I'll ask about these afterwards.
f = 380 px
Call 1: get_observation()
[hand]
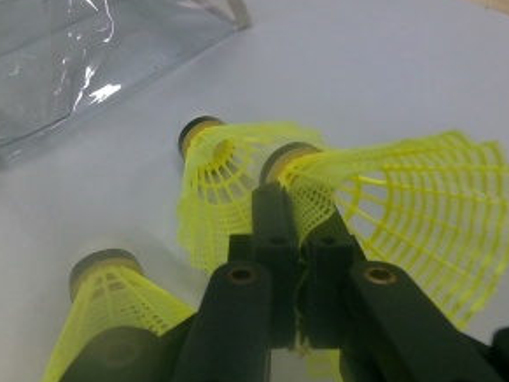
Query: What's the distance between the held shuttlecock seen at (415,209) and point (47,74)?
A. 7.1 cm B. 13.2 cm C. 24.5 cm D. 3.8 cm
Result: C
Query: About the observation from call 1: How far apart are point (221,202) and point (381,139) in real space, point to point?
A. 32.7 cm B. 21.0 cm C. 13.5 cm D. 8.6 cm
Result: D
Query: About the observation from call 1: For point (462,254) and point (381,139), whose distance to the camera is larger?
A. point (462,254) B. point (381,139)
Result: B
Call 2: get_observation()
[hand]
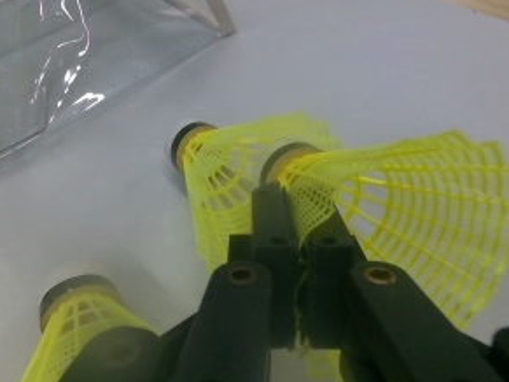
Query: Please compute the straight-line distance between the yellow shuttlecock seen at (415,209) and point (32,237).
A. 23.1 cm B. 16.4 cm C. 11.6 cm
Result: B
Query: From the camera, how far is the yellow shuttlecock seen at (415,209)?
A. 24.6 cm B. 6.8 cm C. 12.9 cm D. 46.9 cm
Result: C
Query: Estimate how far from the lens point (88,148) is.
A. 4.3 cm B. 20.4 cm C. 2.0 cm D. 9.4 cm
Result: B
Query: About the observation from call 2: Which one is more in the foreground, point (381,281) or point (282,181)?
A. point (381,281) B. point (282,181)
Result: A
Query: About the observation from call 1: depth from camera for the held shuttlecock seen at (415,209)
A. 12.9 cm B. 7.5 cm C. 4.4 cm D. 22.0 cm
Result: A
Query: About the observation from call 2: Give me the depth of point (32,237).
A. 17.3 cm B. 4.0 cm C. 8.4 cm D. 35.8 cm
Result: A
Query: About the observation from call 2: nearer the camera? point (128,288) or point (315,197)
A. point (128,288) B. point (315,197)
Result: B
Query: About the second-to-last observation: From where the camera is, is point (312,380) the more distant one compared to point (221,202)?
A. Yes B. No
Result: B
